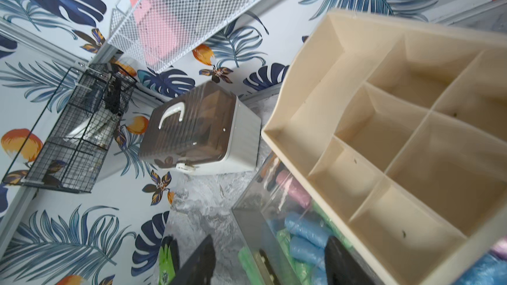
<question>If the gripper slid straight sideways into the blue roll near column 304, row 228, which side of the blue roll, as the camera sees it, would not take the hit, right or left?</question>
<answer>Right</answer>
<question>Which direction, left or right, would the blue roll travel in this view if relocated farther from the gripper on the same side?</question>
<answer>Right</answer>
